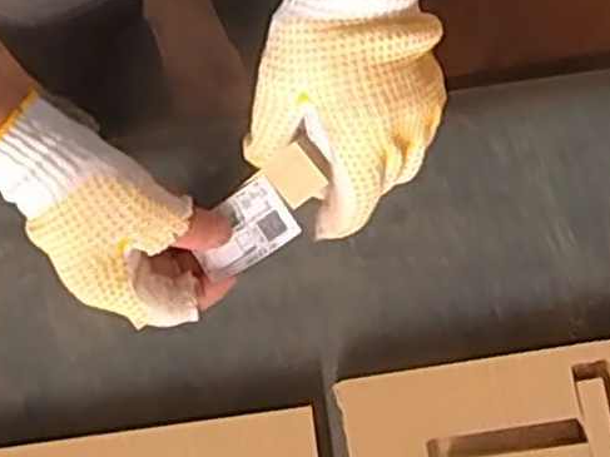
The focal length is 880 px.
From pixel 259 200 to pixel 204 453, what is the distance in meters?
0.17

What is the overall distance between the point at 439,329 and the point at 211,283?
0.17m

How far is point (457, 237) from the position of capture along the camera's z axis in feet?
1.94

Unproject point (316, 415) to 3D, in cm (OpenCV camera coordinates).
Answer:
(0.7, 12.1, 57.2)

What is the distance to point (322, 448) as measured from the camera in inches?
22.34

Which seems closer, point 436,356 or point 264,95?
point 264,95

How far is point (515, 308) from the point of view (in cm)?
58.0

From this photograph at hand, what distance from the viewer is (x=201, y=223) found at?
489 mm

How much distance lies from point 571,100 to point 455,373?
0.20 meters

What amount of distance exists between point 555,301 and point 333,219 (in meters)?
0.19

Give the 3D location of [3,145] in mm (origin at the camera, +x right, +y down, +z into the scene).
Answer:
(-156, -43, 450)

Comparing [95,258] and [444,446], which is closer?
[95,258]

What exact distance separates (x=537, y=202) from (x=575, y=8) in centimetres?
85.0

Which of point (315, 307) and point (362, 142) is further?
point (315, 307)

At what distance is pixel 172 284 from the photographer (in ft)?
1.59

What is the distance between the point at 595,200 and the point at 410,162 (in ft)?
0.59

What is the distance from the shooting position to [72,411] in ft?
1.89

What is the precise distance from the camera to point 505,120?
606 mm

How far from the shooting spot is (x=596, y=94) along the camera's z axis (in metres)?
0.60

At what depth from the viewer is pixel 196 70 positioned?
4.448ft

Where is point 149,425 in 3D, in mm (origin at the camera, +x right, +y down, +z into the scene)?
(-100, 127, 570)
